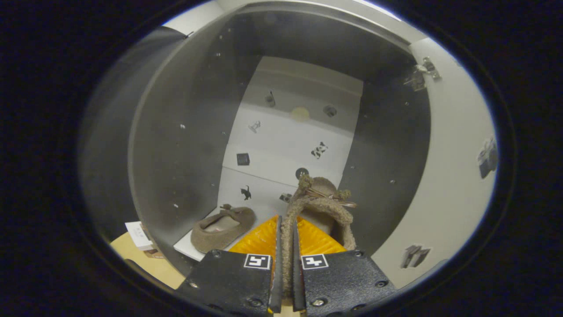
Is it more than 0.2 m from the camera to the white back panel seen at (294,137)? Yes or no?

yes

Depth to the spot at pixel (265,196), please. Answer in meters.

Maybe 0.410 m.

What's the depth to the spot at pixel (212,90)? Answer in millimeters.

217 mm.

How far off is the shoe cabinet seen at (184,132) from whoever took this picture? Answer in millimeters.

I'd say 192 mm.

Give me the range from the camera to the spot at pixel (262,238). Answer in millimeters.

Maybe 99 mm.

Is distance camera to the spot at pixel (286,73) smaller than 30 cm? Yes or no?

no

